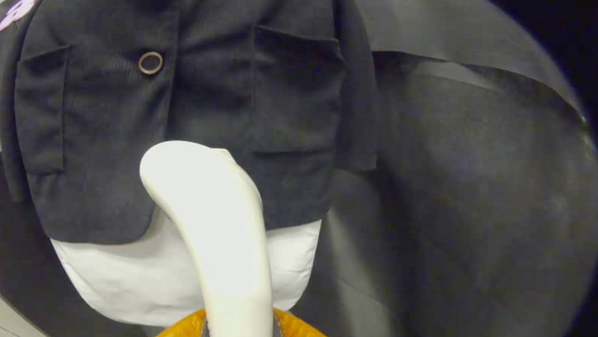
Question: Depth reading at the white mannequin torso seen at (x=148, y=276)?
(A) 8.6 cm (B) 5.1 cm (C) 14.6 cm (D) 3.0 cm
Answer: C

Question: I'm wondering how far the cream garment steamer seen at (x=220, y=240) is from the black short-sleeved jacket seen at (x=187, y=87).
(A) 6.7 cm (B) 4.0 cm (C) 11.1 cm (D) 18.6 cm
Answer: C

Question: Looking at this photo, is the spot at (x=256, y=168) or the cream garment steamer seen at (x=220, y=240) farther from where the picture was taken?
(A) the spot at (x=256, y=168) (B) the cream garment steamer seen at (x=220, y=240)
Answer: A

